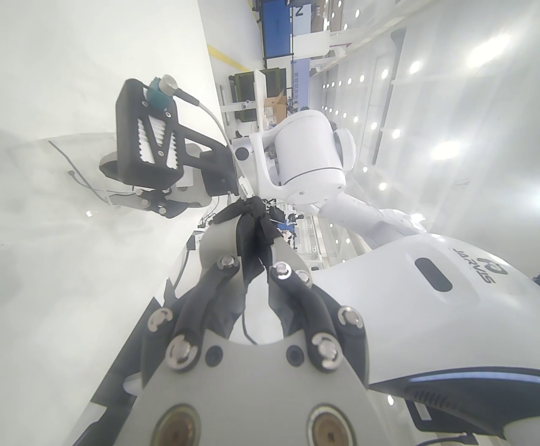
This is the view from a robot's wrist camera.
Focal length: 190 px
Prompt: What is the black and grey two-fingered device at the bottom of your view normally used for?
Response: It is normally used for gripping and picking up objects.

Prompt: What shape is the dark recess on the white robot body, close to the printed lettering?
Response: A rounded oblong

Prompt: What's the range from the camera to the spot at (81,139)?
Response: Around 22.8 centimetres

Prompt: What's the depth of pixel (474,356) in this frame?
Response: Around 24.2 centimetres

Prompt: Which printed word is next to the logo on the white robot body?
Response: JARVIS

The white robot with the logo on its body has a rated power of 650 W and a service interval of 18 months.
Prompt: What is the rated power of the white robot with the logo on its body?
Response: Its rated power is 650 W.

